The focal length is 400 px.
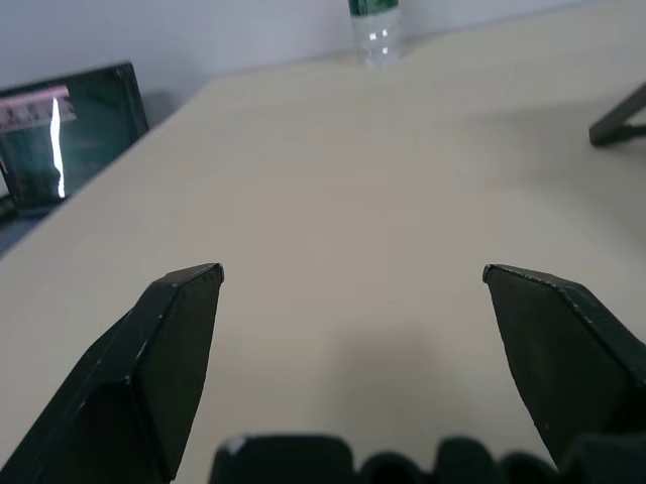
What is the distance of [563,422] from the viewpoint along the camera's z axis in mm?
72

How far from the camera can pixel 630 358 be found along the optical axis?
0.060 m

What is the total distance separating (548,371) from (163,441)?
72mm

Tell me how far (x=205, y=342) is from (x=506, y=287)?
7.1 centimetres

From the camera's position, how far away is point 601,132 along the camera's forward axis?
24.4 centimetres

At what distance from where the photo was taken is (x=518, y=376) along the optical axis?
0.287 ft

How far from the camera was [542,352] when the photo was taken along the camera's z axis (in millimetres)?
78

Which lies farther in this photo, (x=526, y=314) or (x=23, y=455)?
(x=526, y=314)

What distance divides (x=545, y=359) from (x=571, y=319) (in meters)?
0.012

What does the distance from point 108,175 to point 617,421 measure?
17.67 inches

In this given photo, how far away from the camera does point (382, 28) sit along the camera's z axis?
1.635ft

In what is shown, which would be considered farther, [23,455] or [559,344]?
[559,344]

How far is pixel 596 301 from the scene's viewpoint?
7.2cm

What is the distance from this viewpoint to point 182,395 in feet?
0.242

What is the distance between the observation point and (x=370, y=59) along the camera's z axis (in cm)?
51.8

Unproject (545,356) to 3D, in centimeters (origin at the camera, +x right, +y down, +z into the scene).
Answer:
(4.3, 2.2, 7.7)

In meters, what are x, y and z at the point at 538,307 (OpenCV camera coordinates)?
(0.044, 0.013, 0.080)

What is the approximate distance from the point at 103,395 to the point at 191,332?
0.023 m

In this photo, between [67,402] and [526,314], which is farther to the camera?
[526,314]

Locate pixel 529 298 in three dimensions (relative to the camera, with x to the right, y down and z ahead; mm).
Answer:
(43, 12, 83)
